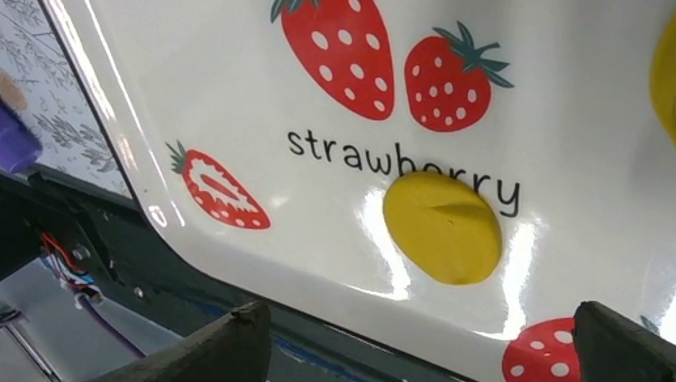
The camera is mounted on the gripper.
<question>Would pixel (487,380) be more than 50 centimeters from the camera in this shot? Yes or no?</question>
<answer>No.</answer>
